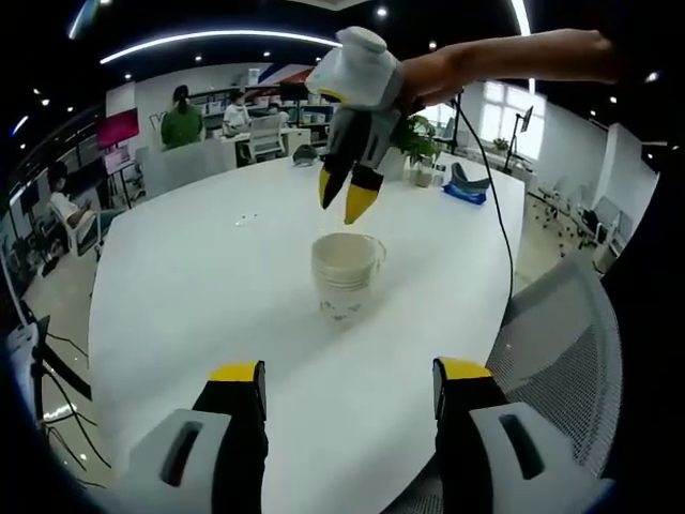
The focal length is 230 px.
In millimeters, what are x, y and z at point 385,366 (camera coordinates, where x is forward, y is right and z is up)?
(257, 46, -138)

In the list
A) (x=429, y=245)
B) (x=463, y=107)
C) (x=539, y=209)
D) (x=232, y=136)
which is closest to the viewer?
(x=429, y=245)

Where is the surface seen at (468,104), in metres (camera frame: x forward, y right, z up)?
(3.818, 2.763, 3.528)

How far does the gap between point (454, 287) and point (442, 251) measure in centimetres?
11.6

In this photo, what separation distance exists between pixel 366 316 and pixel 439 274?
0.176 meters

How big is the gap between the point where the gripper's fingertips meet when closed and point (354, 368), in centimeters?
15.7

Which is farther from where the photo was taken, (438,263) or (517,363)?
(438,263)

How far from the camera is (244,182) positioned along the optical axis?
0.786 meters

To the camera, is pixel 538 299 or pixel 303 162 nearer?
pixel 538 299

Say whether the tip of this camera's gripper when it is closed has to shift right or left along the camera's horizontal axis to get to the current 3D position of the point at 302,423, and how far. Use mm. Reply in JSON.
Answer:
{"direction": "left", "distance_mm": 48}

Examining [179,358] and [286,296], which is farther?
[286,296]

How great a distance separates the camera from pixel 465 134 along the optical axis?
3.673m

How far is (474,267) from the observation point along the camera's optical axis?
43.1 cm

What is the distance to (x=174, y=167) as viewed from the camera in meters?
0.741

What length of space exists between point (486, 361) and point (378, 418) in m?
0.175

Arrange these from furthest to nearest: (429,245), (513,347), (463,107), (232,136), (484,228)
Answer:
(463,107) > (232,136) > (484,228) > (429,245) > (513,347)

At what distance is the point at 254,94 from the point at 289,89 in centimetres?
142.5

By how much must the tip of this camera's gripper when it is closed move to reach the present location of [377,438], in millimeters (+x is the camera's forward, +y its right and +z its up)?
(58, 32, -144)

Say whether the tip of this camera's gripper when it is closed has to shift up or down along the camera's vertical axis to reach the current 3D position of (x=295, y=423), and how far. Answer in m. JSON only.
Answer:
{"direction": "down", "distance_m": 0.131}

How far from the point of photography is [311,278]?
1.246 feet

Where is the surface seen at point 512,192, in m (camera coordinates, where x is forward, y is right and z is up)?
(1.000, 0.925, 0.364)

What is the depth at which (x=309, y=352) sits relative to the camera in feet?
0.879

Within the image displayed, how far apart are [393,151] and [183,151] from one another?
950 millimetres

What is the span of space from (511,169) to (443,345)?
3.385m

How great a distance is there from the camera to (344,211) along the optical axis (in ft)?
1.959

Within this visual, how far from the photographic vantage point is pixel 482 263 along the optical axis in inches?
17.42

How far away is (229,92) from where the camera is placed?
3163 mm
